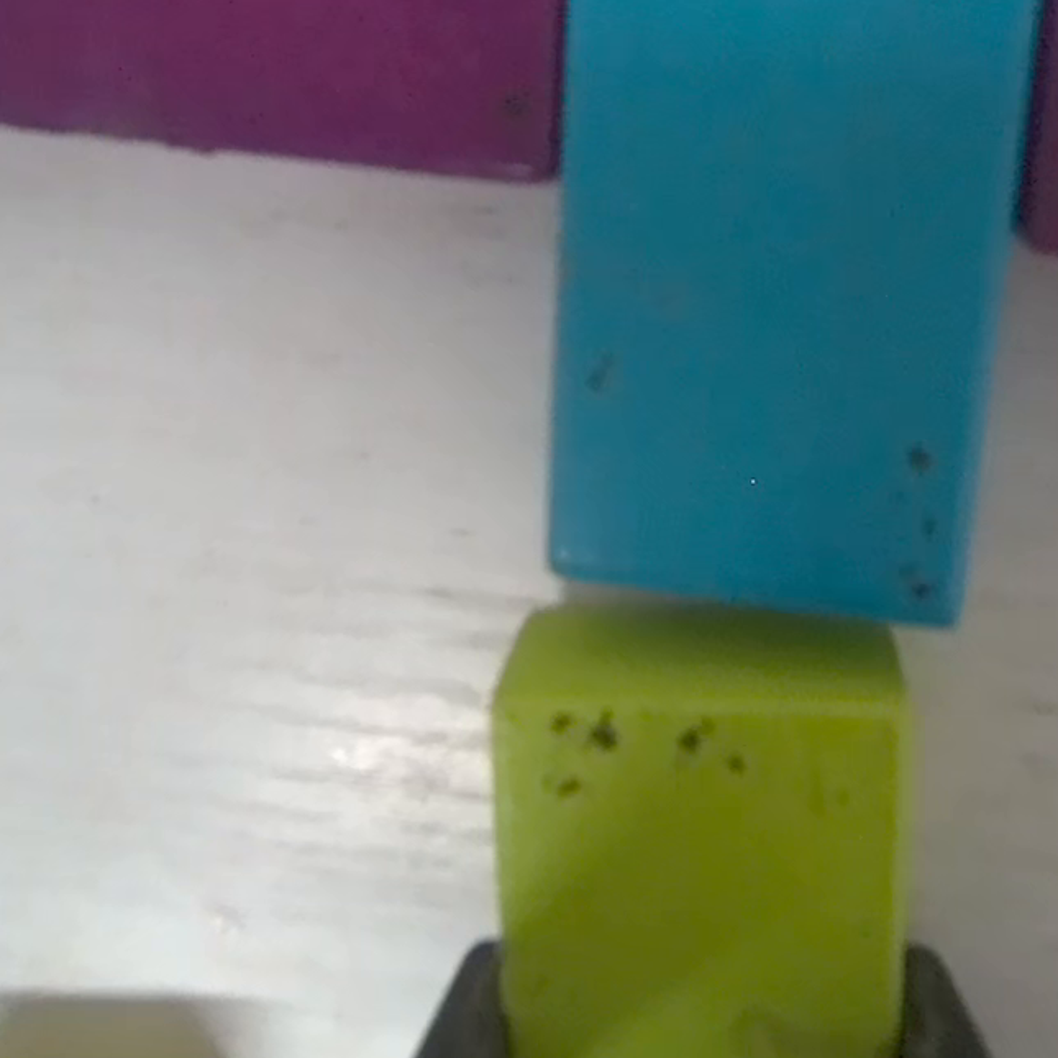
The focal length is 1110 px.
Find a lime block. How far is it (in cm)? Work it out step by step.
Position in the image: (697, 801)
Edge pixels: (502, 986), (901, 986)
Span in the image = 901 - 502 = 399 px
Physical span: about 2.8 cm
Distance = focal length * physical span / span in the image = 1110 * 2.8 / 399 = 7.8 cm
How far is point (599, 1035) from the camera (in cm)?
8.0
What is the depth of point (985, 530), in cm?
8.8
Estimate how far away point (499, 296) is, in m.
0.089
